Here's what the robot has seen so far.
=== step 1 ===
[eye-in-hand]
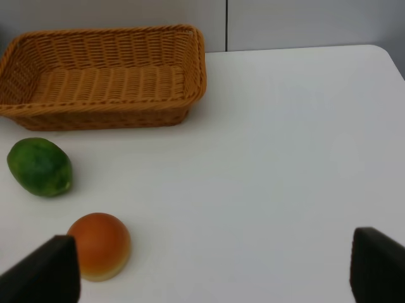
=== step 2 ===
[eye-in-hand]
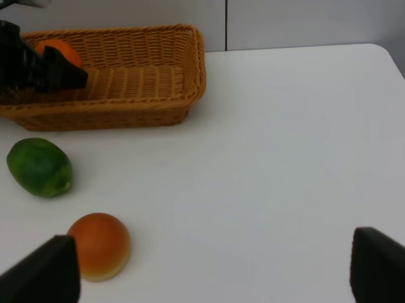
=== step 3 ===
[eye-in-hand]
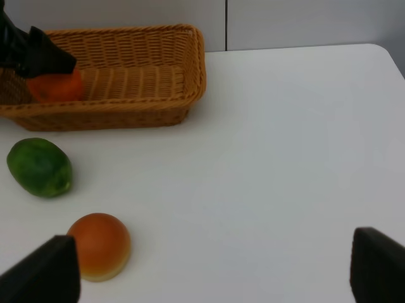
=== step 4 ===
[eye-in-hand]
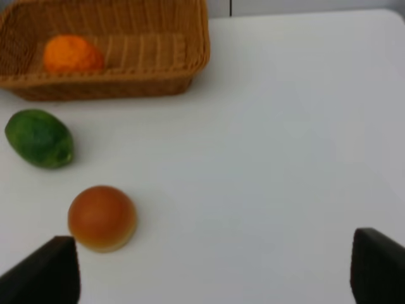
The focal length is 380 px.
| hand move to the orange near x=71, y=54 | left: 0.15 meters, up: 0.00 meters and forward: 0.39 meters |
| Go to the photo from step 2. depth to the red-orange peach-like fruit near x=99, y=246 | 0.37 meters |
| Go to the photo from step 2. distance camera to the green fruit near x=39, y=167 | 0.44 meters |
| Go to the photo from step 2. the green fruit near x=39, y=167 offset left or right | left: 0.18 meters |
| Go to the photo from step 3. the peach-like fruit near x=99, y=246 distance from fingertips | 0.28 meters |
